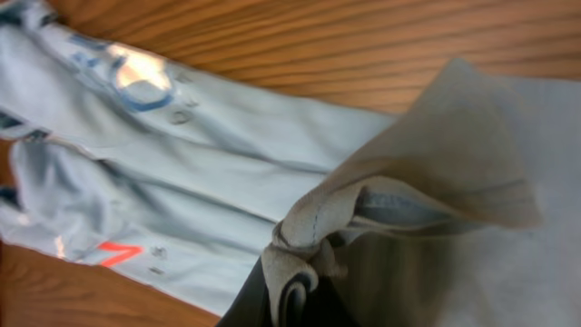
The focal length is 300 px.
- Check whether the distance from the camera to the spot at pixel (496, 282) exceeds 0.07 meters. Answer in JSON.
- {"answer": true}
- What's the straight distance from the spot at pixel (151, 166) over to the spot at pixel (450, 311)? Answer in m. Answer in JSON.
- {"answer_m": 0.219}
- Between the spot at pixel (499, 165) and the spot at pixel (259, 192), how much farther out is the latter? Answer in m. Answer in JSON.
- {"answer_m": 0.056}
- how far away is the spot at pixel (259, 192) from the spot at pixel (201, 250)
Answer in m. Answer in JSON.
- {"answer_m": 0.077}
- dist the spot at pixel (512, 264) to the spot at pixel (496, 282)? Answer in m. Answer in JSON.
- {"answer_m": 0.012}
